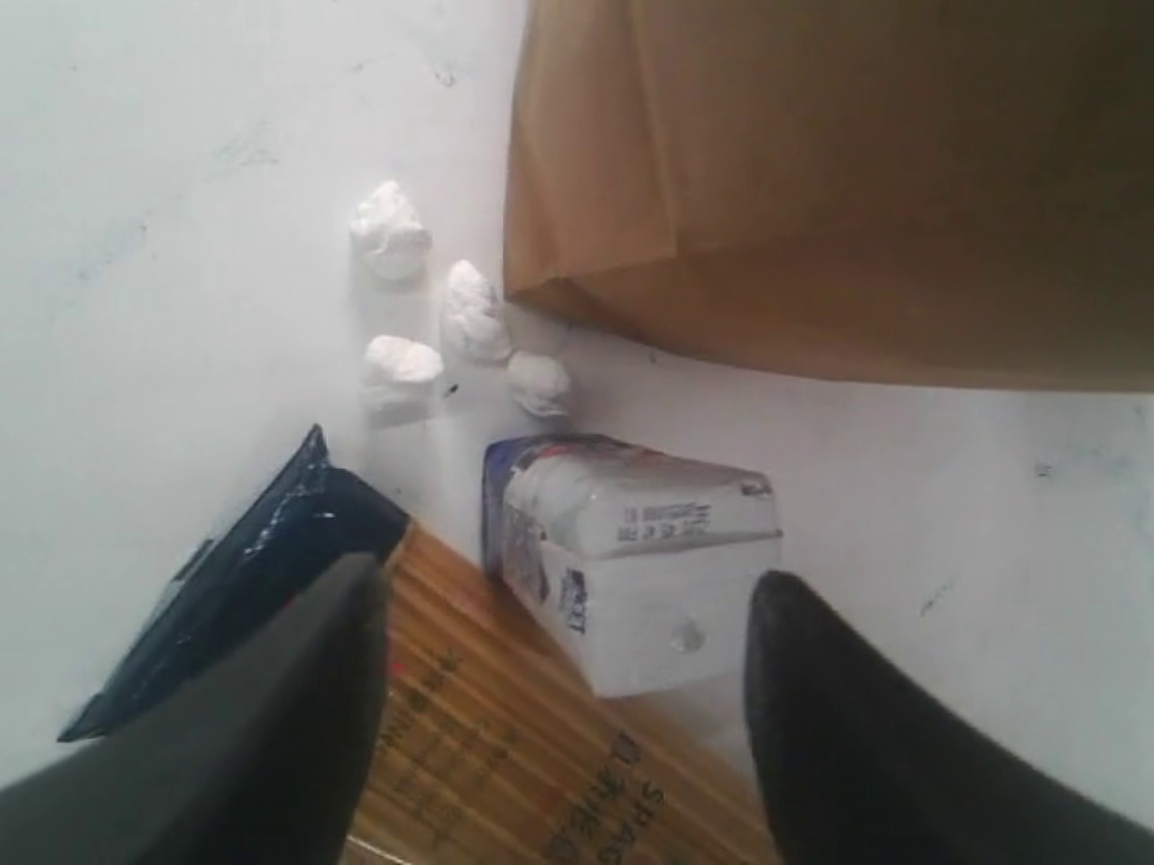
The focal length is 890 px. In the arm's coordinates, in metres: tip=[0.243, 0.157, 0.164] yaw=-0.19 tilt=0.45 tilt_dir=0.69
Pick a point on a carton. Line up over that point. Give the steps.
Carton: pixel (630, 557)
Where the gripper would land: (414, 487)
Gap right in the image ≈ 0.025 m
Gap up in the image ≈ 0.000 m
Image right, in the arm's axes = (cos(yaw), sin(yaw)) = (cos(-0.19), sin(-0.19)) = (0.982, -0.189)
Image up, in the arm's axes = (-sin(yaw), cos(yaw)) = (0.189, 0.982)
Move = gap right × image right + gap up × image up = 0.025 × (0.982, -0.189) + 0.000 × (0.189, 0.982) = (0.025, -0.005) m
Target = tip + move = (0.243, 0.157) + (0.025, -0.005) = (0.268, 0.152) m
Distance to move = √(0.025² + (-0.005)²) = 0.025 m
Lined up before the move (within 0.02 m)? 0.025 ≥ 0.02, so no
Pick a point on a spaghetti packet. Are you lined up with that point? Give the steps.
Spaghetti packet: pixel (523, 759)
Where the gripper would land: (414, 487)
Gap right in the image ≈ 0.028 m
Gap up in the image ≈ -0.074 m
Image right, in the arm's axes = (cos(yaw), sin(yaw)) = (cos(-0.19), sin(-0.19)) = (0.982, -0.189)
Image up, in the arm's axes = (-sin(yaw), cos(yaw)) = (0.189, 0.982)
Move = gap right × image right + gap up × image up = 0.028 × (0.982, -0.189) + (-0.074) × (0.189, 0.982) = (0.014, -0.078) m
Target = tip + move = (0.243, 0.157) + (0.014, -0.078) = (0.257, 0.079) m
Distance to move = √(0.014² + (-0.078)²) = 0.079 m
Lined up (within 0.02 m)? 0.079 ≥ 0.02, so no
